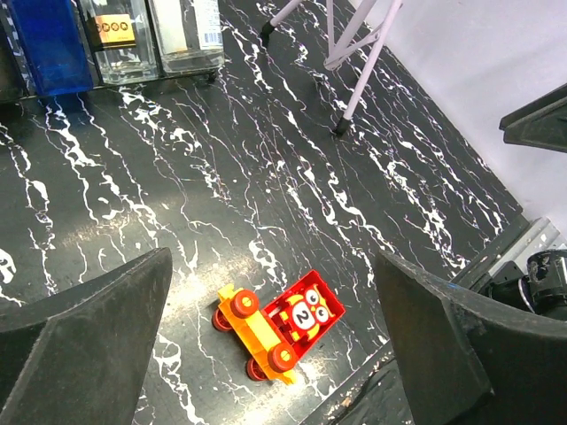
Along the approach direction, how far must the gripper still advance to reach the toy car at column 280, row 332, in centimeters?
6.6

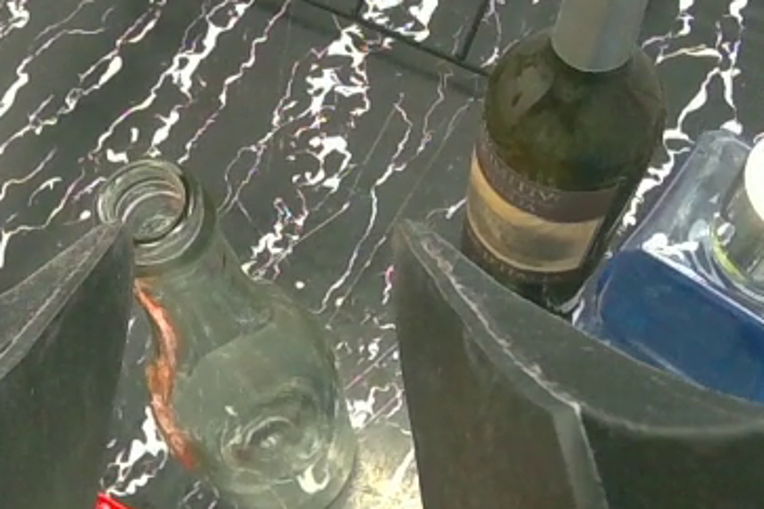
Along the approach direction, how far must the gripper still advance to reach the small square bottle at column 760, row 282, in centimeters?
1.6

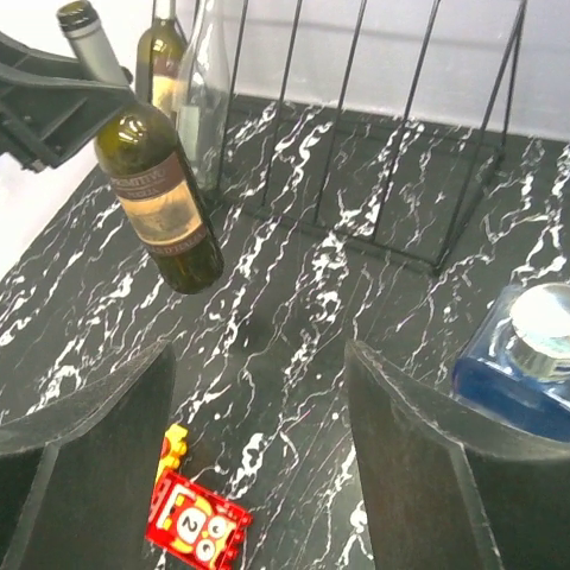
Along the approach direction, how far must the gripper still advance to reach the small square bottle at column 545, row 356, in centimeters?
1.6

